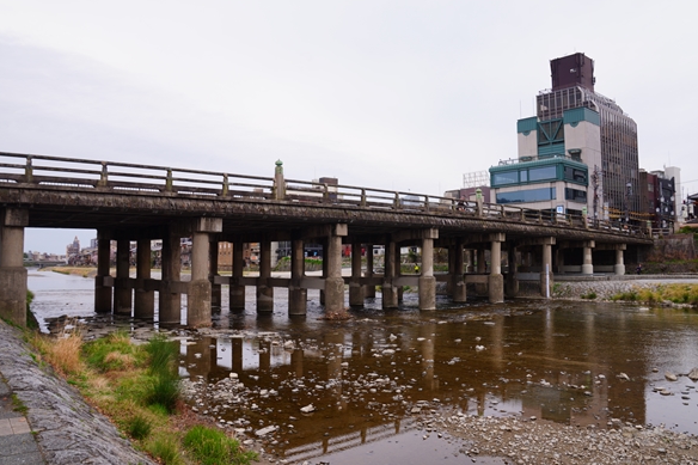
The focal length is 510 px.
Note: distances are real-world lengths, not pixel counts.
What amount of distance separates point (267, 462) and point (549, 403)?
265 inches

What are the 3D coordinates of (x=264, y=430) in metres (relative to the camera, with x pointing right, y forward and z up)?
(-1.58, 9.67, -3.74)

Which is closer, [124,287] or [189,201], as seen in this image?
[189,201]

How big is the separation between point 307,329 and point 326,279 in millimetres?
4372

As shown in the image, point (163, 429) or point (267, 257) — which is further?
point (267, 257)

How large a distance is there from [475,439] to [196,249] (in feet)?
56.1

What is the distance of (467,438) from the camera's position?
30.5 feet

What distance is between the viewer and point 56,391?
7.88m

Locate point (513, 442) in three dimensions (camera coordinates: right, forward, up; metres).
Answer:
(2.91, 8.96, -3.72)

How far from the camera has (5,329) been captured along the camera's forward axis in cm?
1341

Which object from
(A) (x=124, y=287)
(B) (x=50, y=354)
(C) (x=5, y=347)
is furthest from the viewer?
(A) (x=124, y=287)

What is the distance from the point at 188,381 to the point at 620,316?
2605 centimetres

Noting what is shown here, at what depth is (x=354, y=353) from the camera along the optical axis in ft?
60.3

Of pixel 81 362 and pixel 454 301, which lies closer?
pixel 81 362

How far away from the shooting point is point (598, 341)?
20625 mm

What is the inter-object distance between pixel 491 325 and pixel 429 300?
785 cm

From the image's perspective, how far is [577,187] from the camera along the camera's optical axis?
7225cm

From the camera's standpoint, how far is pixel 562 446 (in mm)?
8700

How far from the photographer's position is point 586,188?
2943 inches

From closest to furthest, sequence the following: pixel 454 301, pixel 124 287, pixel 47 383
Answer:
pixel 47 383, pixel 124 287, pixel 454 301

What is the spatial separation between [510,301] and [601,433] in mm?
33459

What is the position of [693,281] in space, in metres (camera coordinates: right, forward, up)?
(27.61, 39.84, -3.93)

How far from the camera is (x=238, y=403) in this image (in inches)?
461
